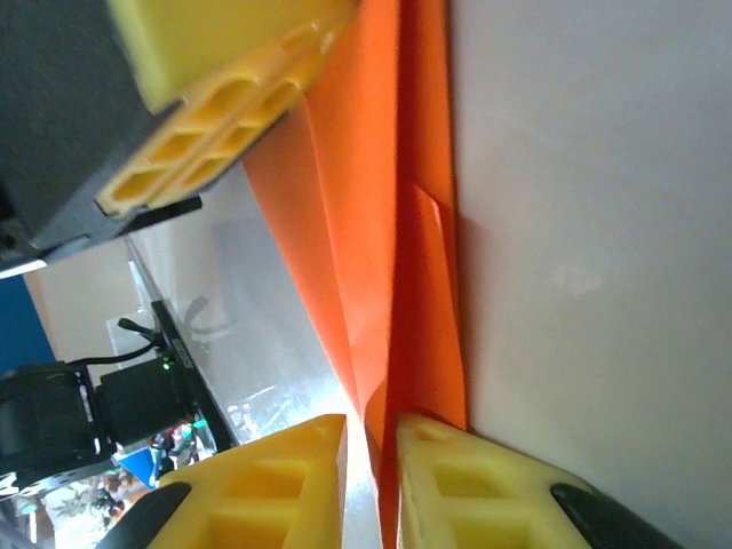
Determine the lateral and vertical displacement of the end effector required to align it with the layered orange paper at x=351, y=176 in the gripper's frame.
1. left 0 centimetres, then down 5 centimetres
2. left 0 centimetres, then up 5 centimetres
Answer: 2. left 0 centimetres, then up 5 centimetres
